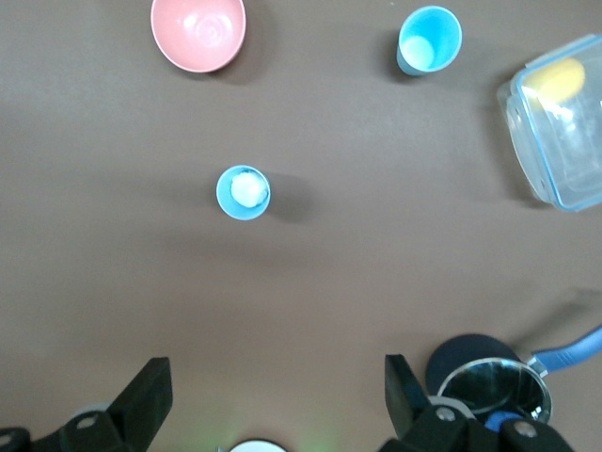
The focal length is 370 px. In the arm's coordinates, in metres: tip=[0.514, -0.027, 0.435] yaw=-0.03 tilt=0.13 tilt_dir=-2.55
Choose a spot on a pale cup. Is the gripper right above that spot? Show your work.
Pale cup: pixel (243, 192)
Going straight down, the gripper lands at: (322, 213)
Offset right in the image ≈ -0.123 m
Offset up in the image ≈ 0.035 m
Image right, in the arm's axes = (cos(yaw), sin(yaw)) = (cos(-0.03), sin(-0.03)) = (1.000, -0.030)
Image up, in the arm's axes = (-sin(yaw), cos(yaw)) = (0.030, 1.000)
Move = offset right * image right + offset up * image up = -0.123 * (1.000, -0.030) + 0.035 * (0.030, 1.000) = (-0.122, 0.039) m
Target = tip + move = (0.514, -0.027) + (-0.122, 0.039) = (0.392, 0.012) m
Distance to move = sqrt((-0.122)^2 + 0.039^2) = 0.128 m
Lined up (within 0.02 m)? 0.128 >= 0.02, so no
